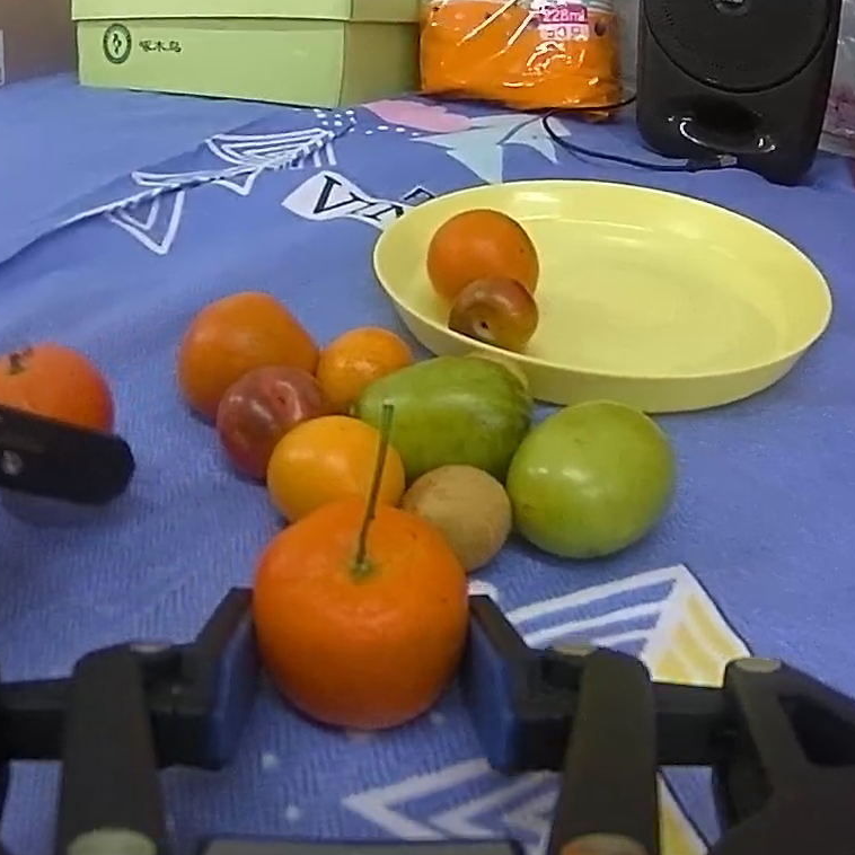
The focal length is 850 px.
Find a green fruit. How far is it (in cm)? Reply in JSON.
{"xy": [593, 474], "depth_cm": 20.2}
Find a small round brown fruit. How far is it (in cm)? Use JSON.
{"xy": [493, 311], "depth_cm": 28.6}
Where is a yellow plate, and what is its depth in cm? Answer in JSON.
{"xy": [675, 301], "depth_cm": 34.3}
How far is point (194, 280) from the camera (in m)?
0.357
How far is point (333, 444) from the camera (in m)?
0.202
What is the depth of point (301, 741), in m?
0.164
